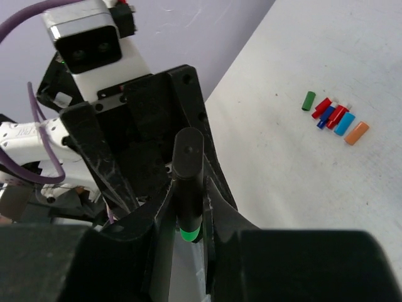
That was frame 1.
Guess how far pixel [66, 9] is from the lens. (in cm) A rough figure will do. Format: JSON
{"estimate_cm": 15}
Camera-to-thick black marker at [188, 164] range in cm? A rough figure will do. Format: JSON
{"estimate_cm": 9}
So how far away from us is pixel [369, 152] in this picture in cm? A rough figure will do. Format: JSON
{"estimate_cm": 30}
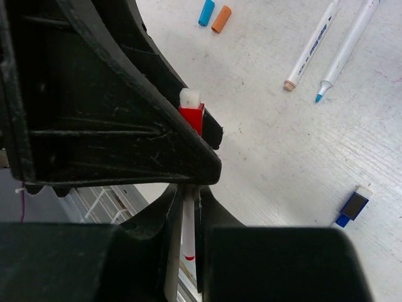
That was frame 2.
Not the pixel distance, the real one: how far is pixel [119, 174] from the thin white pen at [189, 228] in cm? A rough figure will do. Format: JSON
{"estimate_cm": 5}
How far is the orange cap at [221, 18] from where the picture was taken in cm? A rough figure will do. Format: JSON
{"estimate_cm": 30}
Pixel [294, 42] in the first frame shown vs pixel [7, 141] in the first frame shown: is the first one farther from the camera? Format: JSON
{"estimate": true}
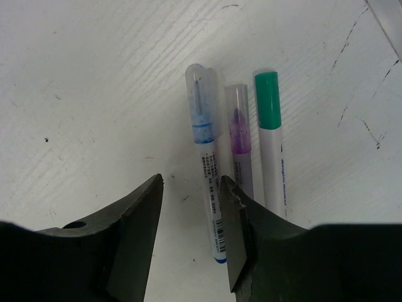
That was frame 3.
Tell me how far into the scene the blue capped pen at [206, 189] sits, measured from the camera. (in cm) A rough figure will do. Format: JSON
{"estimate_cm": 16}
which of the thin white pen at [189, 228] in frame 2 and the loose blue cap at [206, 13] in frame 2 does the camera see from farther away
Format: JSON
{"estimate": "loose blue cap"}
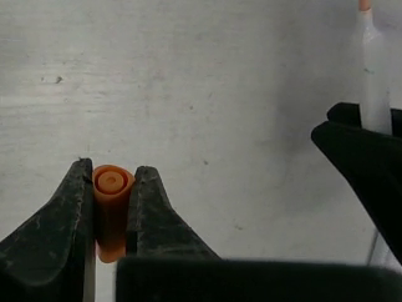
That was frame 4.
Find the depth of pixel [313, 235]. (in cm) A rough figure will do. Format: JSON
{"estimate_cm": 34}
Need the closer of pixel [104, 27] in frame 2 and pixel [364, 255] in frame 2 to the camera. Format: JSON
{"estimate": "pixel [104, 27] in frame 2"}
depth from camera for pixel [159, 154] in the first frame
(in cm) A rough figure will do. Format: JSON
{"estimate_cm": 20}
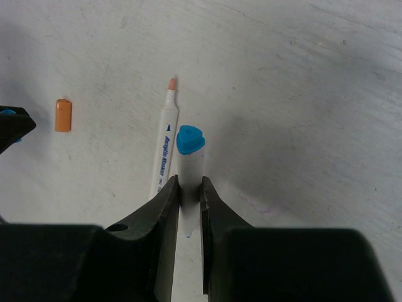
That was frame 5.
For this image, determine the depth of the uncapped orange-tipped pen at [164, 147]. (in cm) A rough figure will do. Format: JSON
{"estimate_cm": 18}
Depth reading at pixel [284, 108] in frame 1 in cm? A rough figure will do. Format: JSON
{"estimate_cm": 45}
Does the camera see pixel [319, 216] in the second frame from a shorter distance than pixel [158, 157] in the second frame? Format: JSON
{"estimate": false}
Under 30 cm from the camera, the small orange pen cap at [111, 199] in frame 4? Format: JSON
{"estimate": true}
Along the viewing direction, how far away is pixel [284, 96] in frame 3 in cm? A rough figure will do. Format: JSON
{"estimate_cm": 14}
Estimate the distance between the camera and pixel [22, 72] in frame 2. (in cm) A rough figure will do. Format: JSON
{"estimate_cm": 8}
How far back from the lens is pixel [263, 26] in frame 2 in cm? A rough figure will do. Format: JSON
{"estimate_cm": 29}
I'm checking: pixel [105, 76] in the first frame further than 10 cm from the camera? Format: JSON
{"estimate": true}
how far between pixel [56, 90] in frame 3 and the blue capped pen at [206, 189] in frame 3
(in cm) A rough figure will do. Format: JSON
{"estimate_cm": 11}
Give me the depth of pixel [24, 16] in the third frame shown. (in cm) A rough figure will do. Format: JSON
{"estimate_cm": 13}
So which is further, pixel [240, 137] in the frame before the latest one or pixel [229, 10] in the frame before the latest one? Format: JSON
{"estimate": "pixel [240, 137] in the frame before the latest one"}
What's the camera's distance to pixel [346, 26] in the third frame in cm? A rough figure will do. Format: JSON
{"estimate_cm": 13}
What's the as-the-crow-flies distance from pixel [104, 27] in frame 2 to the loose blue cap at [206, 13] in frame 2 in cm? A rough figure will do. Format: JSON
{"estimate_cm": 26}
